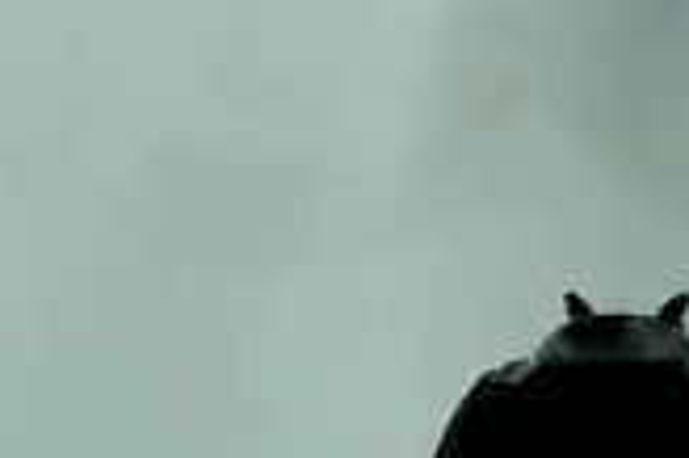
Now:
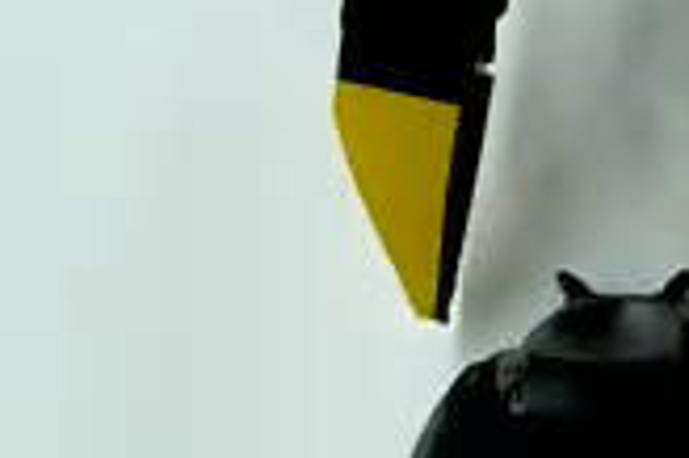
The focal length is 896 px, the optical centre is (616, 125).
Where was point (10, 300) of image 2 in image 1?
[44, 309]
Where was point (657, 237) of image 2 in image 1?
[655, 262]
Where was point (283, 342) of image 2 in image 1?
[307, 352]
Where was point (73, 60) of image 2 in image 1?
[107, 86]
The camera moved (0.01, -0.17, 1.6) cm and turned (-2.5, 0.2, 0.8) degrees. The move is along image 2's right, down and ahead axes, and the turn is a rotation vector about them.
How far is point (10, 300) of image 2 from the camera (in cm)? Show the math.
Match in image 1: (44, 309)
Lens distortion: too large to triangulate
Estimated depth: about 18.1 cm
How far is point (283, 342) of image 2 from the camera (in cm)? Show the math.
Match in image 1: (307, 352)
Lens distortion: too large to triangulate
Estimated depth: about 17.4 cm
